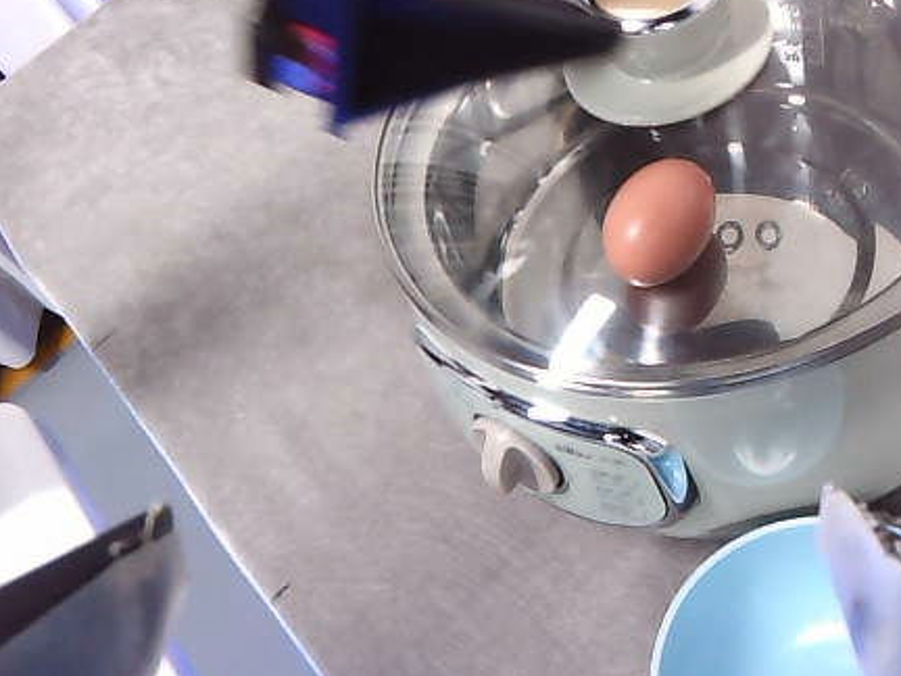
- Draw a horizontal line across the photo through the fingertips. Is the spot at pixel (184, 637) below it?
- Yes.
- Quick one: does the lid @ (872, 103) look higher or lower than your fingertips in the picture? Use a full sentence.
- In the picture, the lid @ (872, 103) appears higher than the fingertips.
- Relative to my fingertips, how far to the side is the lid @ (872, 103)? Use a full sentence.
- Compared with the fingertips, the lid @ (872, 103) sits off to the side by 14.7 centimetres right.
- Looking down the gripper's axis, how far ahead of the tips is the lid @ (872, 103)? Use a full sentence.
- To be level with the lid @ (872, 103), the gripper must still advance 27.9 centimetres.
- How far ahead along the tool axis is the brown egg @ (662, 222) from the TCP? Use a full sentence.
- Looking down the gripper's axis, the fingertips are behind the brown egg @ (662, 222) by 25.6 centimetres.
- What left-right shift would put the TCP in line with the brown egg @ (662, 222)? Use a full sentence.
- The side offset from the fingertips to the brown egg @ (662, 222) works out to 6.1 centimetres right.
